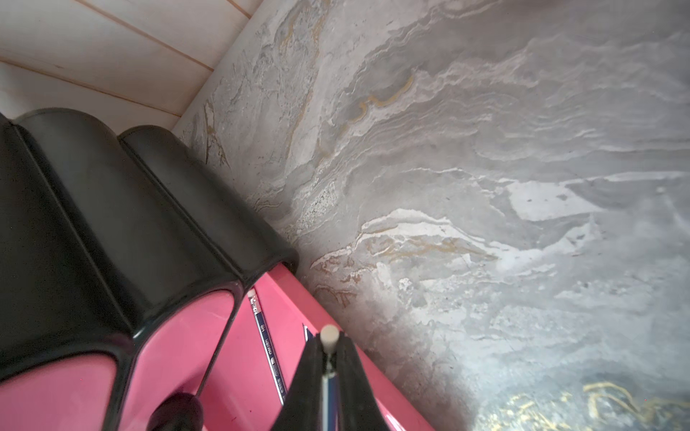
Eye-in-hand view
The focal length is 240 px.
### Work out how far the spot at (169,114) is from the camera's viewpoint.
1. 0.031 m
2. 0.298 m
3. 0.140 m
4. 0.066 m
2

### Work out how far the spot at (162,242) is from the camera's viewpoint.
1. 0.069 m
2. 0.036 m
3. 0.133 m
3

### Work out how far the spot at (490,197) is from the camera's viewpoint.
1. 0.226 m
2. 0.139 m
2

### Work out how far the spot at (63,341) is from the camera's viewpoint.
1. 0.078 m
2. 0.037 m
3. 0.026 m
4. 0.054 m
1

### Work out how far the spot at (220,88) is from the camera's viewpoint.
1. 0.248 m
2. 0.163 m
1

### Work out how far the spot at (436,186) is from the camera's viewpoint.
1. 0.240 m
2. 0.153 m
2

